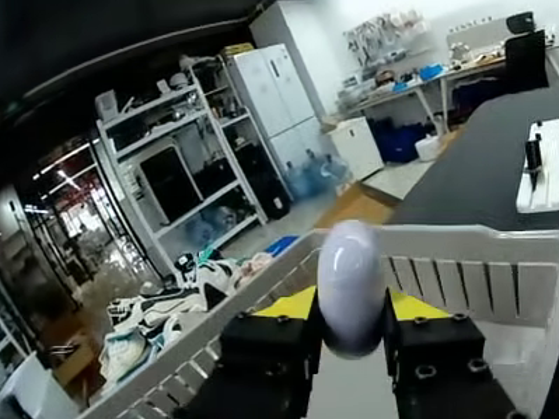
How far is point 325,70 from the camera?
3646 mm

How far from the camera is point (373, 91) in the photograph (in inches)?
126.42

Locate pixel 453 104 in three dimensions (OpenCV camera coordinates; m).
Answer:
(1.760, -1.086, 2.529)

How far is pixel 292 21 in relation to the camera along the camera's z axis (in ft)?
11.112

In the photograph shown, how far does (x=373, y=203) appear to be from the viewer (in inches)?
26.69

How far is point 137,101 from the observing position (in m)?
2.707

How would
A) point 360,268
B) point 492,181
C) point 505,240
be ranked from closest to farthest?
1. point 360,268
2. point 505,240
3. point 492,181

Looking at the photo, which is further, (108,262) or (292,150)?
(108,262)

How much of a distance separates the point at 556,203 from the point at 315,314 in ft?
0.953

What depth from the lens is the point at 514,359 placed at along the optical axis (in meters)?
0.130

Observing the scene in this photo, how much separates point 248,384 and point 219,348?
0.647 feet

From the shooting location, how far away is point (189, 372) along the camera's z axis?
8.86 inches

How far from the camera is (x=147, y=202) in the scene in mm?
2777

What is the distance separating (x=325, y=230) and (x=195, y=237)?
9.622ft

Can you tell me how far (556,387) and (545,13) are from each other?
3307mm

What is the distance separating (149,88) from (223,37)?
69.04 inches

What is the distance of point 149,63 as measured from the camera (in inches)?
136.48

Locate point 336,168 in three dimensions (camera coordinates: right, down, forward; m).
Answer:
(0.519, -0.369, 2.635)

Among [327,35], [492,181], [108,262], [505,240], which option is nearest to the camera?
[505,240]

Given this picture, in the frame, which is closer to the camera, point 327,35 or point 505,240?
point 505,240

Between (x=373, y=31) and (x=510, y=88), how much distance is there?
212.1cm

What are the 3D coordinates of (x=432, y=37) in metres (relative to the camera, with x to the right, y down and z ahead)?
(1.628, -1.952, 2.585)

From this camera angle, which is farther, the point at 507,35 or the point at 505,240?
the point at 507,35
